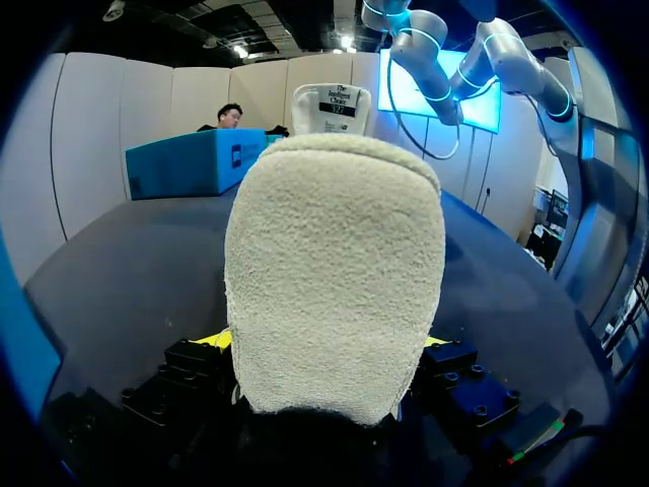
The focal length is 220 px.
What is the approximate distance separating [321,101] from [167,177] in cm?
42.0

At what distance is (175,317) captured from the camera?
0.448 ft

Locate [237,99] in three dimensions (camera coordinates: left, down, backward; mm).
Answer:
(1076, -1896, -2096)

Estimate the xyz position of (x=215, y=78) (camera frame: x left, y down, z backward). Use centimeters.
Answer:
(132.7, -211.5, -178.3)

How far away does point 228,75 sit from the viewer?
189.6 cm

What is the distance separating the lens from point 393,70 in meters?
1.283

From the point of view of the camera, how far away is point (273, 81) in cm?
192.3

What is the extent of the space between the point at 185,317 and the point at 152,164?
0.436m

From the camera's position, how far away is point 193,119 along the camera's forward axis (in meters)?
1.826

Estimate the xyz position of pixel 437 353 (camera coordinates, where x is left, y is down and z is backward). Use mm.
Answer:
(-44, 40, -66)

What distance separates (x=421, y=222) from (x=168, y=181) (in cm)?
52.0

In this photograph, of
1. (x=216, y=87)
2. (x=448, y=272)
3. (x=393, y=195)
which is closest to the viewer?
(x=393, y=195)

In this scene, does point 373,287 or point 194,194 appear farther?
point 194,194

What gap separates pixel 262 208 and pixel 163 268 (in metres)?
0.214

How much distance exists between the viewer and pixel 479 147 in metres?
1.646

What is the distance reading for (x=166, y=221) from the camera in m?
0.286

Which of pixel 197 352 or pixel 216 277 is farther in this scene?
pixel 216 277

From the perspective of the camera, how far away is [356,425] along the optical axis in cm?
5.0

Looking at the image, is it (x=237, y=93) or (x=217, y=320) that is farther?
(x=237, y=93)

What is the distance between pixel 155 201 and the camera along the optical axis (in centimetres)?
37.9

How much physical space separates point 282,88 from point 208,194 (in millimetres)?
2343

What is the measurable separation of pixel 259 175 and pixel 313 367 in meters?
0.050

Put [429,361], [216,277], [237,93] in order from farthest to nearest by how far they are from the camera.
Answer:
[237,93] → [216,277] → [429,361]
